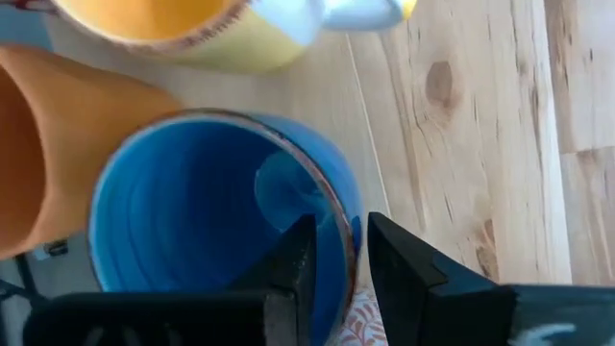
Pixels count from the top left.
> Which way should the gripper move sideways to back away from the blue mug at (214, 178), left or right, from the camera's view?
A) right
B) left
A
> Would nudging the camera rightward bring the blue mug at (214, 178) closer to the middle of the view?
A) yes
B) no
B
